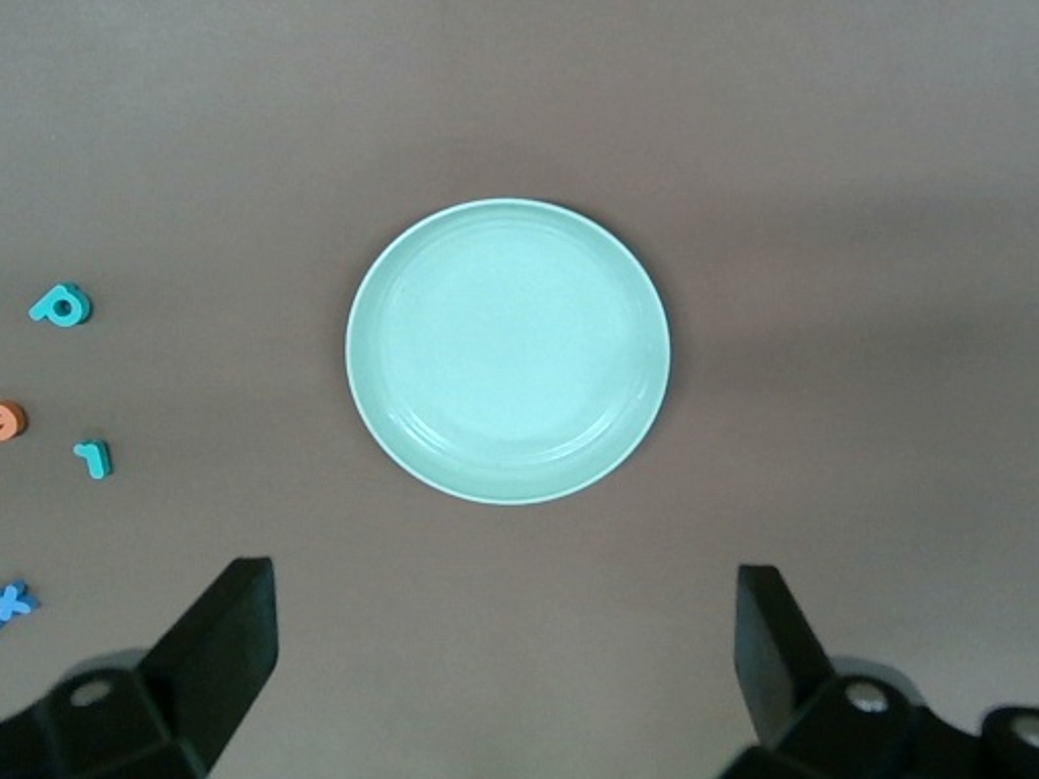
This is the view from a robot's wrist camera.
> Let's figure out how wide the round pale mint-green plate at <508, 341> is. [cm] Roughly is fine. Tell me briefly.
Something like 20 cm.
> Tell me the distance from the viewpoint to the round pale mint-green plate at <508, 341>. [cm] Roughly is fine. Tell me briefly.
Around 50 cm.
